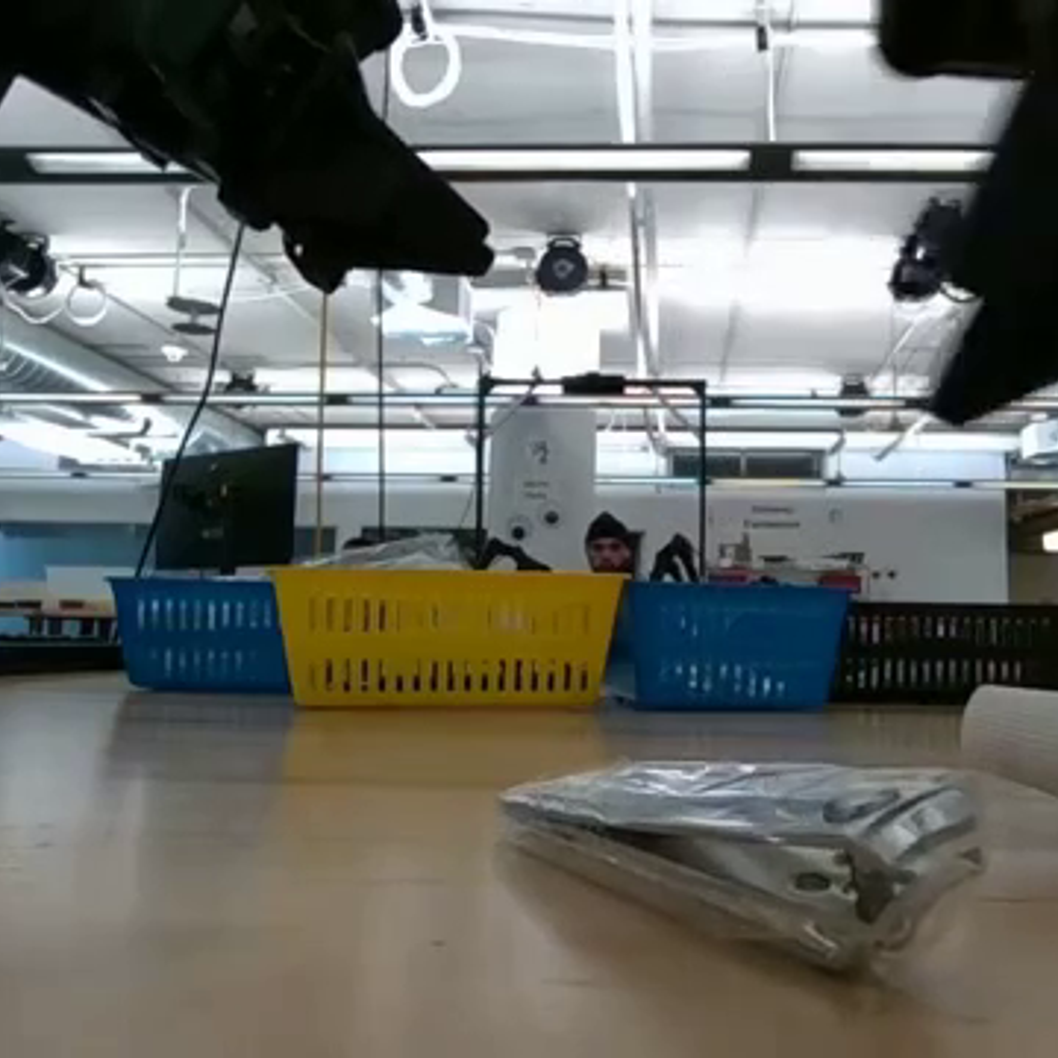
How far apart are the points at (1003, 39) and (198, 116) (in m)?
0.233
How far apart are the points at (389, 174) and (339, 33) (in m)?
0.047
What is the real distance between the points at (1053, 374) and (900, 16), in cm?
10.5
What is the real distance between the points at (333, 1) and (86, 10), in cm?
8.6
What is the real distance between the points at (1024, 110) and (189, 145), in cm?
29.3
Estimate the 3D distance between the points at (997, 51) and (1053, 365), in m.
0.093
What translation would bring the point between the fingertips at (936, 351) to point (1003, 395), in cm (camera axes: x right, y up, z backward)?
2.2, -0.6, -2.1
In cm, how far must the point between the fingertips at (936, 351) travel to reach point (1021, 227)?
3.1
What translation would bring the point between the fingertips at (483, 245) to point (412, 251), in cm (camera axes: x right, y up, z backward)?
-3.0, 0.1, -1.3
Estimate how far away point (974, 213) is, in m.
0.171
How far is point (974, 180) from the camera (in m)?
0.173
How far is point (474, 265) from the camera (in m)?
0.384
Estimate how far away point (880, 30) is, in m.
0.252
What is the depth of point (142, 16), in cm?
27.6
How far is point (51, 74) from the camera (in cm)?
35.6
